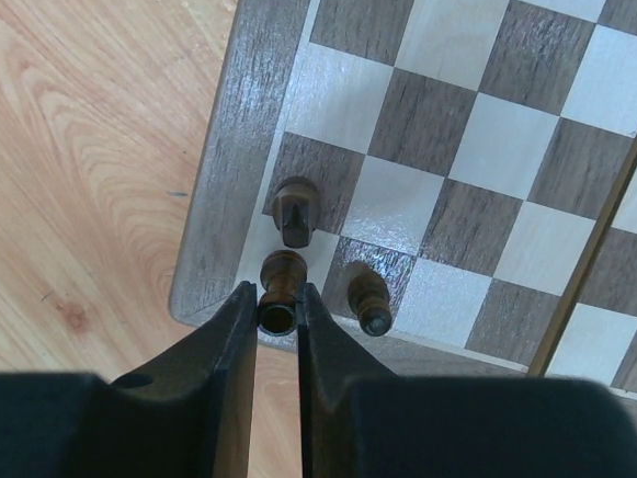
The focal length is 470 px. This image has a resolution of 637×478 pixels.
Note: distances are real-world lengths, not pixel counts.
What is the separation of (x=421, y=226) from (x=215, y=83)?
96 millimetres

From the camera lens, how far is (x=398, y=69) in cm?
15.9

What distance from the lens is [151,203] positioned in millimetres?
194

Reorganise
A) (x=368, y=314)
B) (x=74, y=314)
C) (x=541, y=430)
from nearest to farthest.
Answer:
(x=541, y=430), (x=368, y=314), (x=74, y=314)

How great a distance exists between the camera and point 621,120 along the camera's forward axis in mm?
166

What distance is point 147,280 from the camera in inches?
8.00

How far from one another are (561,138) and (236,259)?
0.123 m

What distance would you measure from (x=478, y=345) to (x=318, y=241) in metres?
0.076

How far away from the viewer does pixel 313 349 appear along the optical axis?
0.090m

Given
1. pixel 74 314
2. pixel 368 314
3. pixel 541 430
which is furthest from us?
pixel 74 314

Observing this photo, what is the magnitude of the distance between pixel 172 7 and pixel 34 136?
0.250 ft

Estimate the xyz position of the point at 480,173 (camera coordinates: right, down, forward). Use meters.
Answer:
(0.057, -0.023, 0.169)

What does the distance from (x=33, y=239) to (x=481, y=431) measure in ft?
0.695

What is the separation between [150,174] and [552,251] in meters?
0.159

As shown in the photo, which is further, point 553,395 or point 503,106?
point 503,106

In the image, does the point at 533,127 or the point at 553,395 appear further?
the point at 533,127

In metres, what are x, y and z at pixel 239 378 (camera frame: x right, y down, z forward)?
(-0.015, 0.027, 0.091)

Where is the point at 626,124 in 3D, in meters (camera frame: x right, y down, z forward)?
(0.106, -0.040, 0.166)

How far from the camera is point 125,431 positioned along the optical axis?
0.137ft

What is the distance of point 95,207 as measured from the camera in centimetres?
19.3

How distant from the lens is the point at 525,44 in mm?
158

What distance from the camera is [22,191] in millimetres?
190
